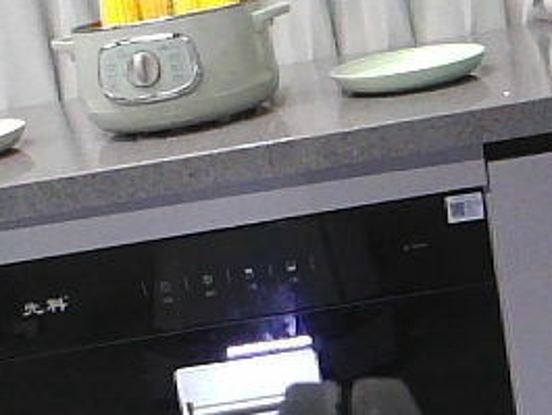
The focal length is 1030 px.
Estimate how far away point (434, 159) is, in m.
1.109
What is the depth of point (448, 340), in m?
1.170
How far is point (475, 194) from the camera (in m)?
1.124
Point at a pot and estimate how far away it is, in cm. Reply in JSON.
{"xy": [165, 74], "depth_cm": 118.3}
